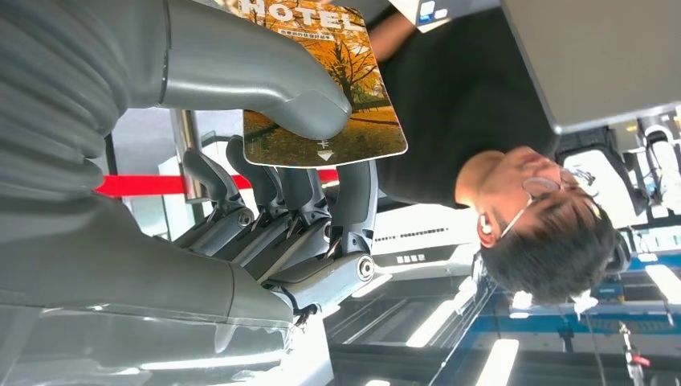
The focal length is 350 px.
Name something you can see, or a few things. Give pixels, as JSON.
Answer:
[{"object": "card", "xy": [371, 97]}]

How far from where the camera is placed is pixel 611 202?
1.65 meters
